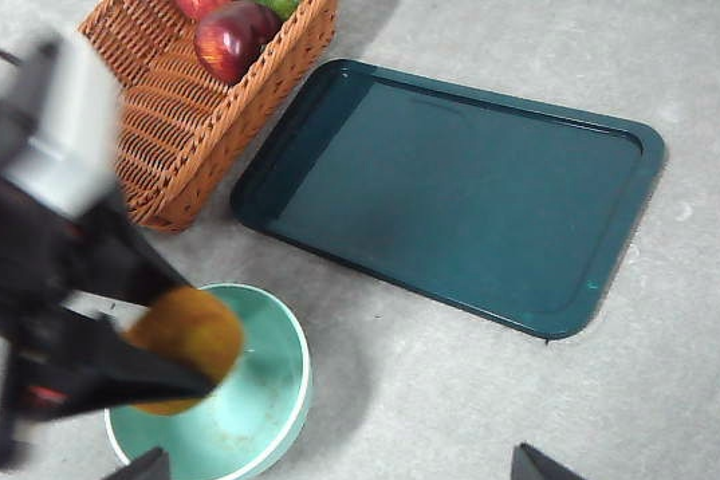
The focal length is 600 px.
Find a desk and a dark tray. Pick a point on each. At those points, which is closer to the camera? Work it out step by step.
Desk: at (464, 441), depth ~ 34.0 cm
Dark tray: at (449, 187), depth ~ 41.5 cm
Comparison: 34.0 < 41.5
Closer to the camera: desk
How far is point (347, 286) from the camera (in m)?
0.40
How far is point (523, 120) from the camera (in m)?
0.42
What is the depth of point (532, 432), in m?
0.33
